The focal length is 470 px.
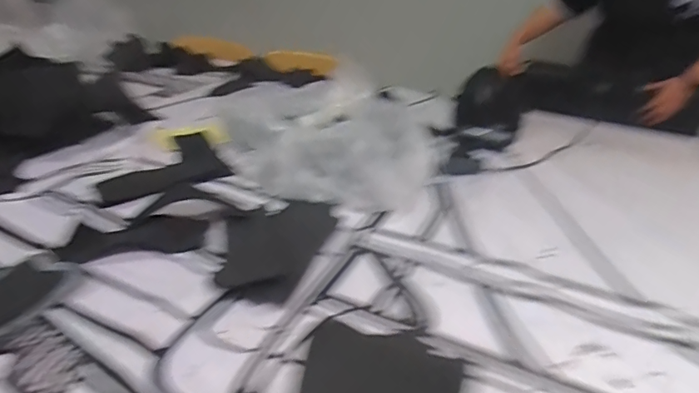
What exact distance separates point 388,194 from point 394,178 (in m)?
0.025

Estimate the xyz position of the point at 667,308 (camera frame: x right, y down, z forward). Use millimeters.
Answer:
(363, 128, 534)

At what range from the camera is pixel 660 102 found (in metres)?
1.395

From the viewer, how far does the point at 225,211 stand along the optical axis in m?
0.695

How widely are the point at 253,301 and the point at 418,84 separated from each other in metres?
0.985

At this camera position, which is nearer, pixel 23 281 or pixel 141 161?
pixel 23 281

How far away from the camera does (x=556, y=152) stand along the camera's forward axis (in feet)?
2.972

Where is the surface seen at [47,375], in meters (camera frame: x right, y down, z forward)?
(-0.276, 0.163, 0.427)

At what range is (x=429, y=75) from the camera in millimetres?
1356

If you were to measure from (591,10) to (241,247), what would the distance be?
1.518 m

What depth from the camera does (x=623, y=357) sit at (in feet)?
1.501

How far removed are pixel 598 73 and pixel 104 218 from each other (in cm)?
160.4

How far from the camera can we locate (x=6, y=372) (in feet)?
1.413

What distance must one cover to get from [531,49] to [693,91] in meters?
0.492

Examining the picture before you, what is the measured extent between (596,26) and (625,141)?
823mm

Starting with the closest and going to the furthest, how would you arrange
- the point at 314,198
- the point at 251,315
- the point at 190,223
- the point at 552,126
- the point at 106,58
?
the point at 251,315 < the point at 190,223 < the point at 314,198 < the point at 552,126 < the point at 106,58

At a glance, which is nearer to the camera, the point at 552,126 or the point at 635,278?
the point at 635,278

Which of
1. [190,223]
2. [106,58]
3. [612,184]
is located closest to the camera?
[190,223]

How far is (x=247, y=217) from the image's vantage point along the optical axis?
66.7cm

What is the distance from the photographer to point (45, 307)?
1.635 ft

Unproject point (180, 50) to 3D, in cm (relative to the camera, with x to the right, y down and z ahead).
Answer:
(-57.2, -49.3, 158.1)

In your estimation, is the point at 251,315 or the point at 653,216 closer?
the point at 251,315

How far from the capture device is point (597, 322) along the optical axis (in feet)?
1.644
